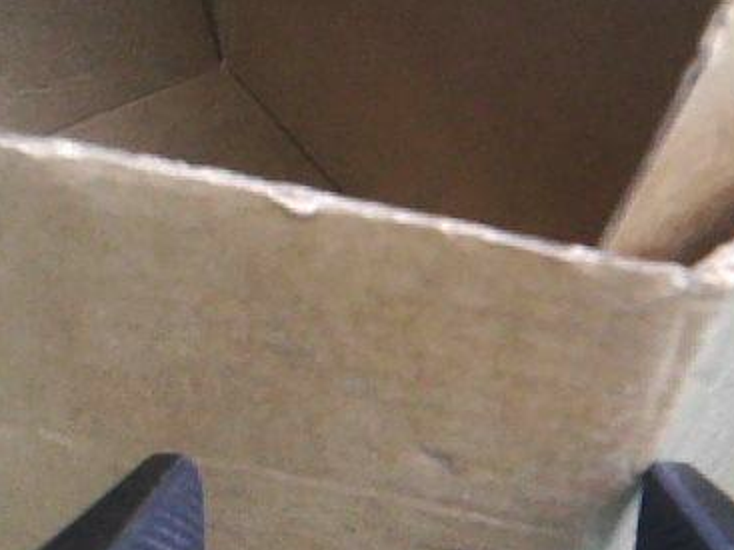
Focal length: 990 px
Pixel 5,517 is it farther from camera than pixel 137,415? (yes/no)
Yes
What is the distance between the camera and pixel 117,217 in inches?
4.4 in
distance pixel 17,257 and pixel 335,299
(Unit: inches)
1.5 in
How far away from the viewer does pixel 17,257 sit in inches?
4.7 in
What's the camera depth reading for pixel 335,299 in inches?
4.4 in
Looking at this photo, what's the depth of pixel 655,521 in inches?
4.4 in
